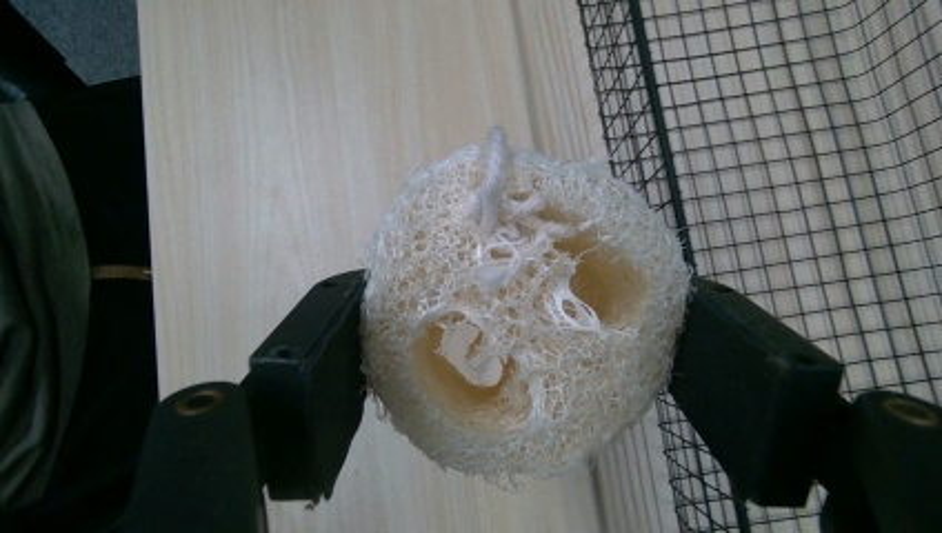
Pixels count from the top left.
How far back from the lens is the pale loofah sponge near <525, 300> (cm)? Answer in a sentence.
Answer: The pale loofah sponge near <525, 300> sits 7.1 cm from the camera.
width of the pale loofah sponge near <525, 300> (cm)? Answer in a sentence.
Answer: Side to side, the width of the pale loofah sponge near <525, 300> is about 4.9 cm.
